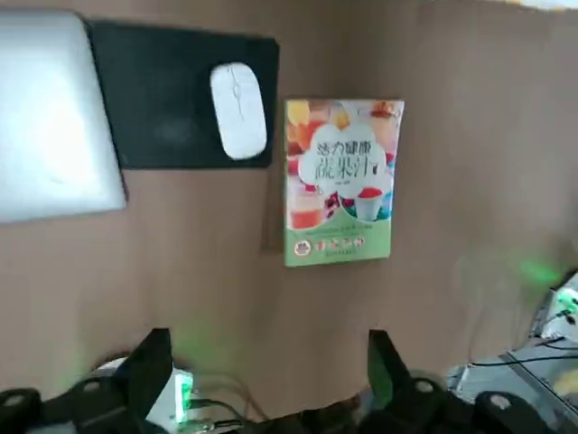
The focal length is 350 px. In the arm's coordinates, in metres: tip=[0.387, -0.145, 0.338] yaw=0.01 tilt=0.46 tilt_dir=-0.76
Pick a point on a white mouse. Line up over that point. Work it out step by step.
White mouse: pixel (236, 90)
Where the gripper would land: (198, 155)
Error right in the image ≈ 0.051 m
Error up in the image ≈ 0.078 m
Image right, in the arm's axes = (cos(yaw), sin(yaw)) = (cos(0.01), sin(0.01)) = (1.000, 0.010)
Image up, in the arm's axes = (-sin(yaw), cos(yaw)) = (-0.010, 1.000)
Move = error right · image right + error up · image up = 0.051 · (1.000, 0.010) + 0.078 · (-0.010, 1.000) = (0.050, 0.079) m
Target = tip + move = (0.387, -0.145) + (0.050, 0.079) = (0.437, -0.066) m
Length of the move = √(0.050² + 0.079²) = 0.093 m
Lined up to begin with (within 0.02 m)? 0.093 ≥ 0.02, so no
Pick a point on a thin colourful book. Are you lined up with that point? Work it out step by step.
Thin colourful book: pixel (340, 140)
Where the gripper would land: (198, 155)
Error right in the image ≈ 0.194 m
Error up in the image ≈ 0.006 m
Image right, in the arm's axes = (cos(yaw), sin(yaw)) = (cos(0.01), sin(0.01)) = (1.000, 0.010)
Image up, in the arm's axes = (-sin(yaw), cos(yaw)) = (-0.010, 1.000)
Move = error right · image right + error up · image up = 0.194 · (1.000, 0.010) + 0.006 · (-0.010, 1.000) = (0.194, 0.008) m
Target = tip + move = (0.387, -0.145) + (0.194, 0.008) = (0.581, -0.137) m
Length of the move = √(0.194² + 0.008²) = 0.194 m
Lined up (within 0.02 m)? 0.194 ≥ 0.02, so no
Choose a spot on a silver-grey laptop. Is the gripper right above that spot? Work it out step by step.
Silver-grey laptop: pixel (59, 165)
Where the gripper would land: (198, 155)
Error right in the image ≈ -0.158 m
Error up in the image ≈ 0.005 m, after correcting for the viewing angle (in raw pixels, the point is below the landing spot)
Image right, in the arm's axes = (cos(yaw), sin(yaw)) = (cos(0.01), sin(0.01)) = (1.000, 0.010)
Image up, in the arm's axes = (-sin(yaw), cos(yaw)) = (-0.010, 1.000)
Move = error right · image right + error up · image up = -0.158 · (1.000, 0.010) + 0.005 · (-0.010, 1.000) = (-0.158, 0.003) m
Target = tip + move = (0.387, -0.145) + (-0.158, 0.003) = (0.229, -0.142) m
Length of the move = √((-0.158)² + 0.003²) = 0.158 m
Lined up (within 0.02 m)? 0.158 ≥ 0.02, so no
